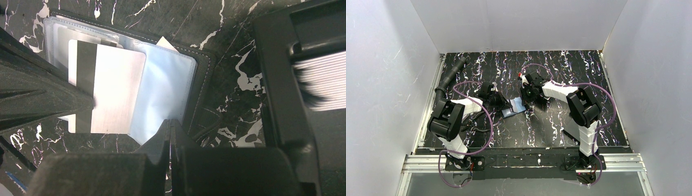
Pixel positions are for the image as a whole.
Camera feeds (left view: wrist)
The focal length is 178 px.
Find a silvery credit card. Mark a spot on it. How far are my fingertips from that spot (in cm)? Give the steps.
Where the fingertips would meet: pixel (170, 122), depth ≈ 14.9 cm
Silvery credit card: pixel (114, 89), depth ≈ 14.9 cm
Ahead = object depth - fingertip depth = 14.9 - 14.9 = 0.0 cm
Right of the fingertips ≈ -4.8 cm
Down from the fingertips ≈ -2.7 cm
Straight-line distance = √(ahead² + right² + down²) = √(0.0² + (-4.8)² + (-2.7)²) = 5.5 cm
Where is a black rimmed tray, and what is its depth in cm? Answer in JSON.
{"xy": [273, 82], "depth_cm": 6.4}
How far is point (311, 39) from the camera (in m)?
0.07
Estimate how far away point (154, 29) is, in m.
0.14
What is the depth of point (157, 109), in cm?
15.2
